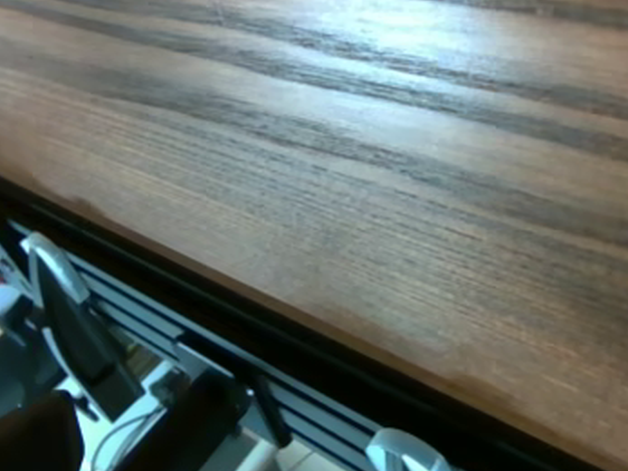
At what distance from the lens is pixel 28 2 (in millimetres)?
185

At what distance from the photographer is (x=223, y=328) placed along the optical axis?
0.23 metres

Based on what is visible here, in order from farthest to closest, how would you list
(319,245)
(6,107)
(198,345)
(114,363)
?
(114,363) → (6,107) → (198,345) → (319,245)

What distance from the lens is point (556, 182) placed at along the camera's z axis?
0.336ft

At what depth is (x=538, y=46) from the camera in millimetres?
87

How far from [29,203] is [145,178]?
13.1cm

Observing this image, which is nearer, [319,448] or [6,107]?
[319,448]

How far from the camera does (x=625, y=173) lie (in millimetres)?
92

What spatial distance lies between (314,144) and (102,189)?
14.1 cm

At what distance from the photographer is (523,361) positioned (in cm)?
14.5

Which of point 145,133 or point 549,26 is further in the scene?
point 145,133

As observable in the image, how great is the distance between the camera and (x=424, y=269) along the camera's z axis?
0.479 feet

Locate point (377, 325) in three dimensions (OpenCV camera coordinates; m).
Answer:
(0.020, 0.027, 0.181)

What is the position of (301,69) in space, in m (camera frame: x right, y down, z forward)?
(-0.002, -0.036, 0.126)

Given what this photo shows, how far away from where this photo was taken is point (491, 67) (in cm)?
9.6

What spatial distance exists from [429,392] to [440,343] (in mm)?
27

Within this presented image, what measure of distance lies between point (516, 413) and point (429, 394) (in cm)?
2.9

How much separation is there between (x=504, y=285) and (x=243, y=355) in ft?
0.38

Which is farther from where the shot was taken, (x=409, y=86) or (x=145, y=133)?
(x=145, y=133)

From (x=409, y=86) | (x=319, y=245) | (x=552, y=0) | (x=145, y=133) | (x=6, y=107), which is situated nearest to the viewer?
(x=552, y=0)

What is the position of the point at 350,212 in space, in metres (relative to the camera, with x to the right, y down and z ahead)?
(0.010, -0.006, 0.150)

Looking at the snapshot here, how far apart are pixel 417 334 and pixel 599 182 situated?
8.4 cm

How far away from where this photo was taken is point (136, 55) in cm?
16.6
